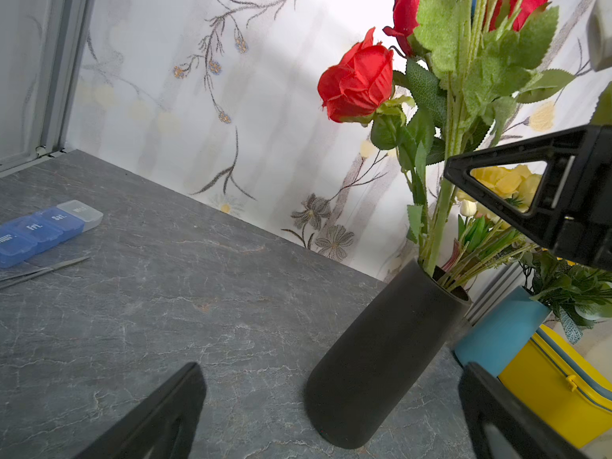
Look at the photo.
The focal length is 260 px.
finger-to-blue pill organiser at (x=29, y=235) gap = 356 mm.
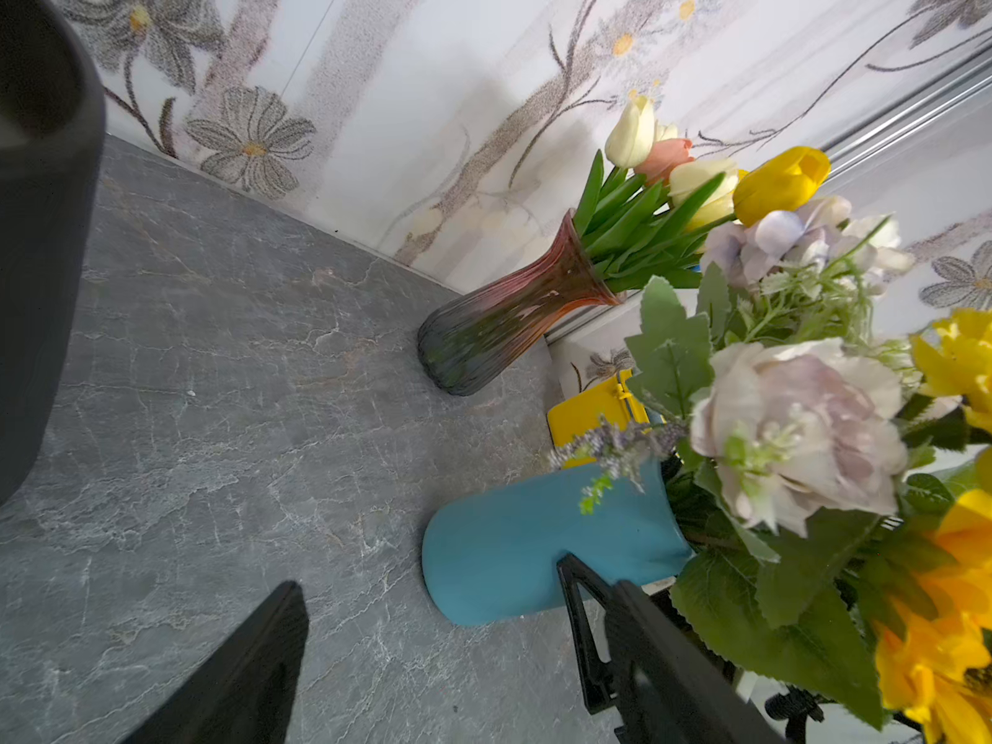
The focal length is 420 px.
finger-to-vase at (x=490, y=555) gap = 225 mm.
